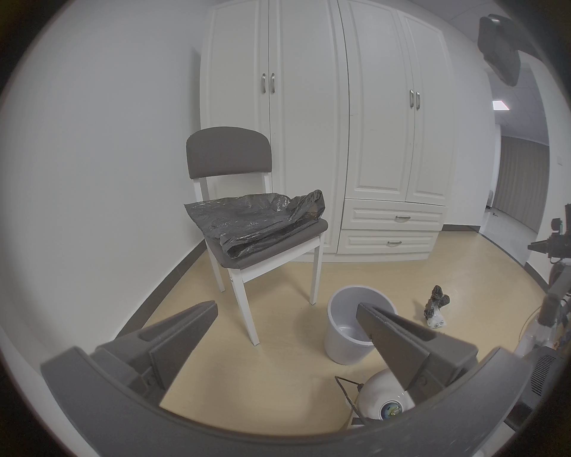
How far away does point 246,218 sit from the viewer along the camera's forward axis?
0.50 metres

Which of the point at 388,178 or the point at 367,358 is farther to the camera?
the point at 388,178

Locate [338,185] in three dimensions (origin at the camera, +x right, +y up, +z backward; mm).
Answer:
(283, 238, -787)

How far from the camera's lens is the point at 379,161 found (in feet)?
2.32

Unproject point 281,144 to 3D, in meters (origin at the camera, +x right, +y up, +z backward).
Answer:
(-0.021, 0.430, -0.721)

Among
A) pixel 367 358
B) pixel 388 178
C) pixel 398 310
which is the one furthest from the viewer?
pixel 388 178

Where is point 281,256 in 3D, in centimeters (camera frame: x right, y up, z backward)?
(-1.2, -7.9, -44.4)

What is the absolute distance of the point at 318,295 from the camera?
76.5 centimetres

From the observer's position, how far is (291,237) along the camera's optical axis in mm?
432

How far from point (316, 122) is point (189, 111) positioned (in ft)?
2.95

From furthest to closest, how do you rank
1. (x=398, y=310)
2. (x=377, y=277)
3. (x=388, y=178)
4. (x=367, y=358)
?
(x=377, y=277), (x=388, y=178), (x=398, y=310), (x=367, y=358)

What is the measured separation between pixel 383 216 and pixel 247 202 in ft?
2.52

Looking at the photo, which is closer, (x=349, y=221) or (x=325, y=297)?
(x=325, y=297)

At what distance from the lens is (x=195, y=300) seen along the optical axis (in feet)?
2.36

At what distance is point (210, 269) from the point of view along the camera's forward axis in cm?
96.4

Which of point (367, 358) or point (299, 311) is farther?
point (299, 311)

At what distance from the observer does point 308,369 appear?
432 mm

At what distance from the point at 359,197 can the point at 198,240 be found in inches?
45.60

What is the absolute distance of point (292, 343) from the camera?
53.0 centimetres

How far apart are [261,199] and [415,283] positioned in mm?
1033

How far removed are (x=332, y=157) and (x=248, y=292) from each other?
2.738ft

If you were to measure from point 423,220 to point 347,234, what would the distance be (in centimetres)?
54.5

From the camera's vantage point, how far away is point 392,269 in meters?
0.90
